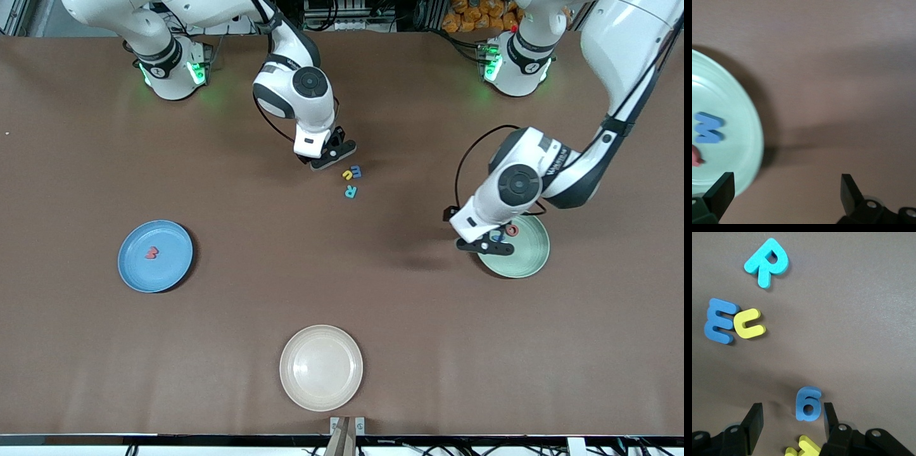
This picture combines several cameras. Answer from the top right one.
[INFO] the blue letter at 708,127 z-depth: 21 cm
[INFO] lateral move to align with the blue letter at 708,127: left by 10 cm
